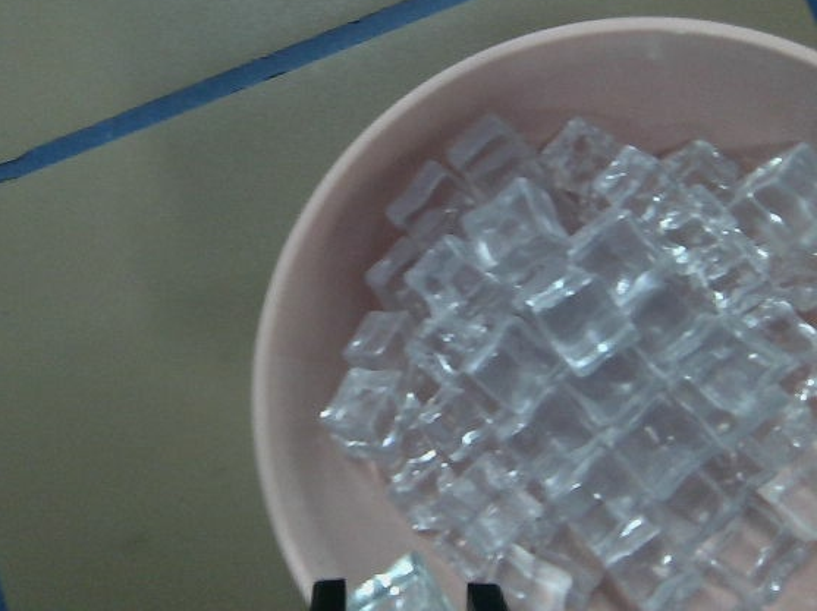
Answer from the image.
Question: Not the length, the width: how wide is the ice at column 577, row 314 (centimetres)?
Answer: I'd say 2.2 cm.

Question: Find the distance between the ice at column 577, row 314 and the camera. Measure in centimetres.
Answer: The depth is 20.8 cm.

Question: distance the ice at column 577, row 314 and the pink bowl at column 665, row 82
Measure in centimetres.
Answer: I'd say 7.3 cm.

